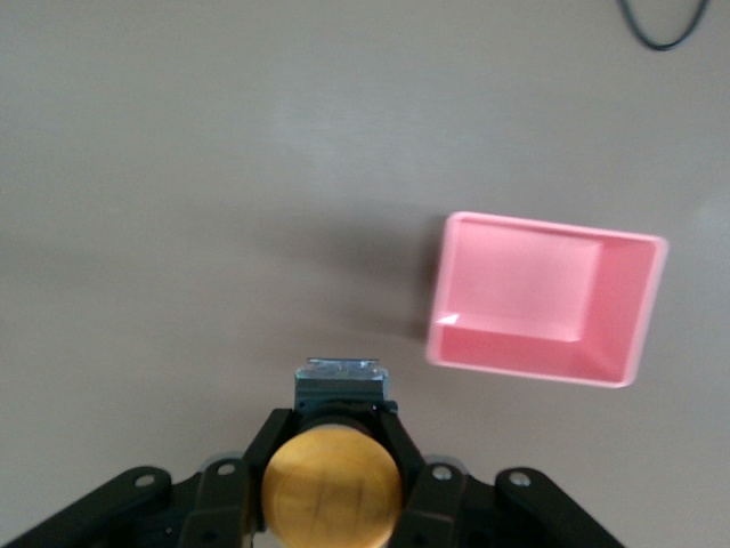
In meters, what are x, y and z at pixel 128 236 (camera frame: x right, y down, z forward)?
(-0.204, -0.033, 0.374)

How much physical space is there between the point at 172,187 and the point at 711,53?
43.4 centimetres

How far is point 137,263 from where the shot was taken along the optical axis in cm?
37.8

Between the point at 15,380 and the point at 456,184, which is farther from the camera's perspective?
the point at 15,380

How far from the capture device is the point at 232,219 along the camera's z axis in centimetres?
36.8

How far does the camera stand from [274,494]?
118mm

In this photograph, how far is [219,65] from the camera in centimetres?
34.6

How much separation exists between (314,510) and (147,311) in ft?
1.060

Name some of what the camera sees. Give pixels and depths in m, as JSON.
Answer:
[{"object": "yellow button", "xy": [332, 485], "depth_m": 0.119}]

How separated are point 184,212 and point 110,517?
0.306m

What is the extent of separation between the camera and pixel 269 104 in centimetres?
35.0

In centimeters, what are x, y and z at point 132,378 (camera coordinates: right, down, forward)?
(-21.3, 9.3, 39.8)

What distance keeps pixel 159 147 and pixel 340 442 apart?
0.324 metres

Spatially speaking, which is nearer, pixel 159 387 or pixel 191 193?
pixel 191 193

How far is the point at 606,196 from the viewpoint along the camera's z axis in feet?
1.164

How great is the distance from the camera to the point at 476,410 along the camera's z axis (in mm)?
393

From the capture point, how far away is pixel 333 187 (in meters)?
0.361

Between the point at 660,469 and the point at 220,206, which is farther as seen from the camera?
the point at 660,469
